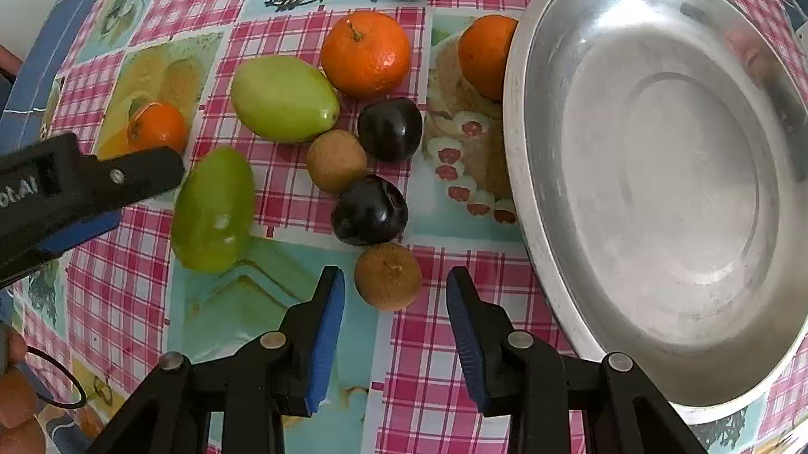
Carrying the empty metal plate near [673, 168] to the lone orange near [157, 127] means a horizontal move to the left in the frame.
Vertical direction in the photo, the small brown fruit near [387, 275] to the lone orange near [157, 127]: up.
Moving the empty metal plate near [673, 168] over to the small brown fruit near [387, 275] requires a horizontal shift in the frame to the left.
